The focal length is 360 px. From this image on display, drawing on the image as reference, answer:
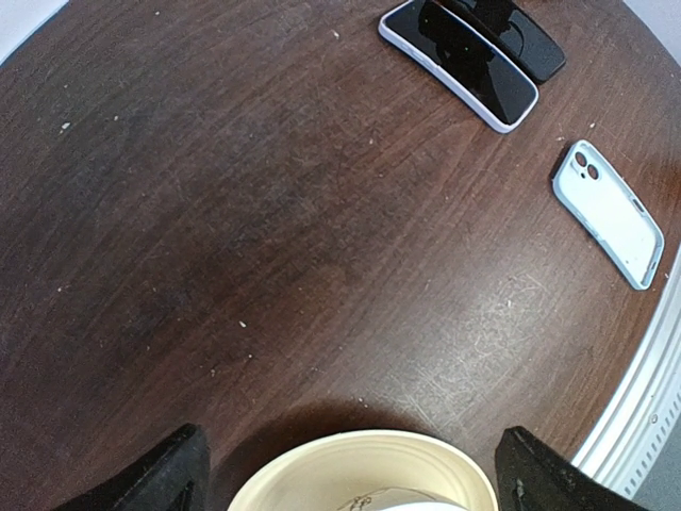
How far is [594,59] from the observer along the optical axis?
318 millimetres

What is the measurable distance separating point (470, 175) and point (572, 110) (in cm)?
16.3

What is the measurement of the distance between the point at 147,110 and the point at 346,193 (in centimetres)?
17.7

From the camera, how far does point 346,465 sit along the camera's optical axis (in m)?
0.210

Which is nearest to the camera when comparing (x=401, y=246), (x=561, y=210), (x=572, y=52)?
(x=401, y=246)

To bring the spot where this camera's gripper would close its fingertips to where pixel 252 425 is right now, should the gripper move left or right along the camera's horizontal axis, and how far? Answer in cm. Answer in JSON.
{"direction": "left", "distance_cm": 6.7}

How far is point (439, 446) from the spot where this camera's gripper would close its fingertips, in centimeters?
14.4

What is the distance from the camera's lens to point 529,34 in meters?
0.289

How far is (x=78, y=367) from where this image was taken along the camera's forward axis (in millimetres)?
207

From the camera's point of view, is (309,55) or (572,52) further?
(572,52)

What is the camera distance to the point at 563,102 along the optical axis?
296 millimetres

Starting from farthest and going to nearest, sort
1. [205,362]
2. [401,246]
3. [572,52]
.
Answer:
[572,52] → [401,246] → [205,362]

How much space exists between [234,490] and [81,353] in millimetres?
149

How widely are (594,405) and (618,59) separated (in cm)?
43.0

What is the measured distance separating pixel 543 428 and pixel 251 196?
29.2cm

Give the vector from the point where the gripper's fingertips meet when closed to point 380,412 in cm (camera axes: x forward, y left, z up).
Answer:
(14.0, -2.0, -4.8)

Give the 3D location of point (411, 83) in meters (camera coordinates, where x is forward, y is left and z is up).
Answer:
(0.272, -0.052, 0.153)

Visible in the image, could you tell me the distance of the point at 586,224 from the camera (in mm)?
270

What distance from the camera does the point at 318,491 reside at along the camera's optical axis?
0.686 feet

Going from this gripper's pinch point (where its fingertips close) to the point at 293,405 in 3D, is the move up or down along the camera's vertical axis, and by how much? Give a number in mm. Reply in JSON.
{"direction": "down", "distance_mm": 40}

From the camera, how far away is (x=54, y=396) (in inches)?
7.86

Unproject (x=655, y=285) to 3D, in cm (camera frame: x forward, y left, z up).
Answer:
(28.4, -32.4, -2.1)

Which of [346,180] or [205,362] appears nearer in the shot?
[205,362]

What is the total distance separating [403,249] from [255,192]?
112mm

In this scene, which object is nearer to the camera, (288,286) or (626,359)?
(288,286)

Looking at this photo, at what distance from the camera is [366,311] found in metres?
0.241

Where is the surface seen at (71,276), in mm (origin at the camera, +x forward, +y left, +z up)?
(215, 209, -8)
